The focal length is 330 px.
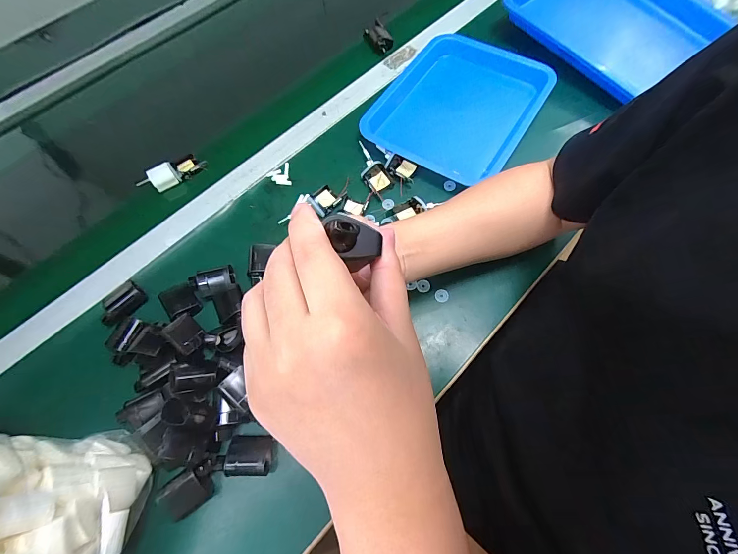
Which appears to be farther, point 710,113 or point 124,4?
point 124,4

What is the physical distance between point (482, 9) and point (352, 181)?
1.606 ft

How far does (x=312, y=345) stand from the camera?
134mm

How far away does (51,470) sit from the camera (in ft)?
0.929

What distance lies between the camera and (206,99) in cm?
115.4

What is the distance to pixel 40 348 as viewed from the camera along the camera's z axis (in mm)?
416

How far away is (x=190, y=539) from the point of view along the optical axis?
1.268 feet

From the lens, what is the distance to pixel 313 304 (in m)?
0.143

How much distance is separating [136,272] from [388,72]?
0.522 m

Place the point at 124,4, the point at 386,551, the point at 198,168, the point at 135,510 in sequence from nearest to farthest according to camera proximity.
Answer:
the point at 386,551 → the point at 135,510 → the point at 198,168 → the point at 124,4

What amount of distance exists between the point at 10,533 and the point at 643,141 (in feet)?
1.799

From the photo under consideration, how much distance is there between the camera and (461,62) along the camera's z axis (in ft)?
1.909

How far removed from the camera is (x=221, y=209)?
489mm

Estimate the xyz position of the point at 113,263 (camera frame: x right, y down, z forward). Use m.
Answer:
(-0.356, -0.018, 0.461)

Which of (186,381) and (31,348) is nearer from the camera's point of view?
(186,381)

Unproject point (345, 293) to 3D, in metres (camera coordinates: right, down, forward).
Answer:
(-0.010, 0.007, 0.143)

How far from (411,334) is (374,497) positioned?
7.5 centimetres

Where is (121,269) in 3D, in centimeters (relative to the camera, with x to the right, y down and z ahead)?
(-34.1, -1.0, 45.5)

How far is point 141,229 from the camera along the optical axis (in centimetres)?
90.8

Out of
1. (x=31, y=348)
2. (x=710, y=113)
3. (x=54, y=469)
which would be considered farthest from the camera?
(x=31, y=348)

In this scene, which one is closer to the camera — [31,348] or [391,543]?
[391,543]

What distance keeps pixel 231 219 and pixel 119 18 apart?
0.564m

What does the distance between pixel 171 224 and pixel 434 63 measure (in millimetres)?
511
